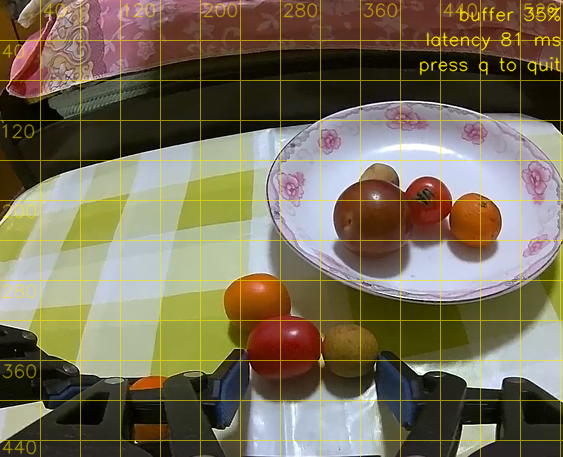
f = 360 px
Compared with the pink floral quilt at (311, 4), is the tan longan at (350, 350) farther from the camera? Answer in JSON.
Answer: {"result": false}
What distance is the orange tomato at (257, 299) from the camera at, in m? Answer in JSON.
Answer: {"result_m": 0.168}
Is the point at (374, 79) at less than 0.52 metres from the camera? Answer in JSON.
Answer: {"result": true}
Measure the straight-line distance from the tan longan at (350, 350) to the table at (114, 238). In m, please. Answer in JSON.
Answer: {"result_m": 0.205}
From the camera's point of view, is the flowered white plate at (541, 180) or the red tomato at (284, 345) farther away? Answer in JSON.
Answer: {"result": "flowered white plate"}
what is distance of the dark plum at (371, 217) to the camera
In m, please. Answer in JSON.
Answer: {"result_m": 0.174}
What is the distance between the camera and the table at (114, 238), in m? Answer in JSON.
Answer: {"result_m": 0.260}
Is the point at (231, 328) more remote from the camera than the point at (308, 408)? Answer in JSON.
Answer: {"result": true}
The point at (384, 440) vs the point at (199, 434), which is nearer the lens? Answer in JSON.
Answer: {"result": "point at (199, 434)"}
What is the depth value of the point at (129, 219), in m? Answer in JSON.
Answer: {"result_m": 0.272}
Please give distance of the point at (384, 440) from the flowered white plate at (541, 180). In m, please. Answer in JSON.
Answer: {"result_m": 0.180}
